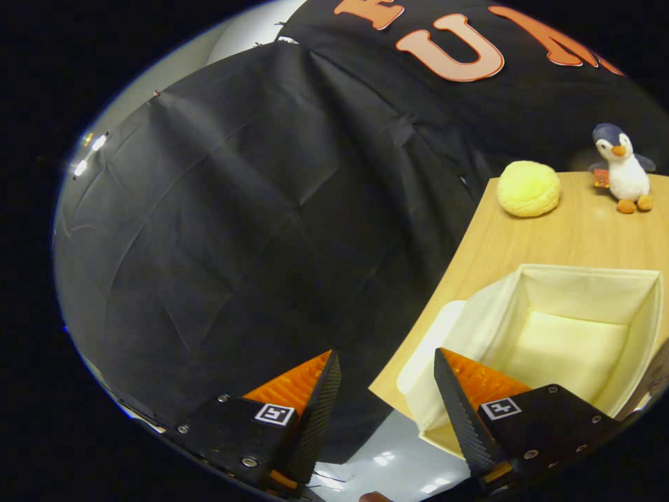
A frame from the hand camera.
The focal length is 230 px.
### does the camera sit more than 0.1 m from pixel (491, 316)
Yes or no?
yes

